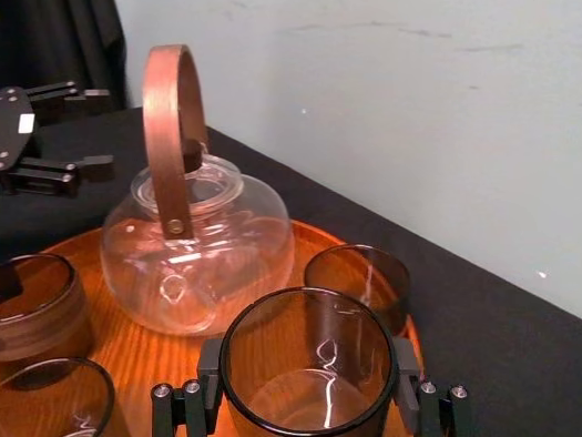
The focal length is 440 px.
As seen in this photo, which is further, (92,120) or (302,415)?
(92,120)

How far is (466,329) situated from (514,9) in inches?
8.73

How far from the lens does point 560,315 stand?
12.45 inches

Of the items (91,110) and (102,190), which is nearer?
(91,110)

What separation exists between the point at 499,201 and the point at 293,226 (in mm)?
176

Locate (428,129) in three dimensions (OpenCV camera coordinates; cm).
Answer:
(11.9, -7.7, 37.9)

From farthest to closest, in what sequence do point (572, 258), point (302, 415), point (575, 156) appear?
point (572, 258), point (575, 156), point (302, 415)

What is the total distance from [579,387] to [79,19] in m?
0.970

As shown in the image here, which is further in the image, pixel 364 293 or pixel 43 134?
pixel 43 134

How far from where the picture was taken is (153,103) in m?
0.235

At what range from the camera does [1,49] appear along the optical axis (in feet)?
2.728

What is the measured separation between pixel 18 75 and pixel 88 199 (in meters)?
0.547

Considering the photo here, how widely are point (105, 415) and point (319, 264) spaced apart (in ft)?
0.492

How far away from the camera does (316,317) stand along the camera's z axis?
0.639 ft

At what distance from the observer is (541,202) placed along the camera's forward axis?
1.048ft

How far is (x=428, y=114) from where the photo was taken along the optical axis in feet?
1.228

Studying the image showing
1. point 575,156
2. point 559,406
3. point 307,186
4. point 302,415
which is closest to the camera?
point 302,415

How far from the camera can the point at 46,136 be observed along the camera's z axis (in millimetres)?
698

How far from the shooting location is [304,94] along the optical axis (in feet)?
1.636

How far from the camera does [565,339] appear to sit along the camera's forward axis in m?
0.295

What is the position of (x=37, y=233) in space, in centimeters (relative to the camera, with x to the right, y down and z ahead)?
(-25.9, 1.5, 44.4)

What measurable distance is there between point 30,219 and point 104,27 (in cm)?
56.3

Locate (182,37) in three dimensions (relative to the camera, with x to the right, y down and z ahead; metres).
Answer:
(-0.172, -0.287, 0.690)
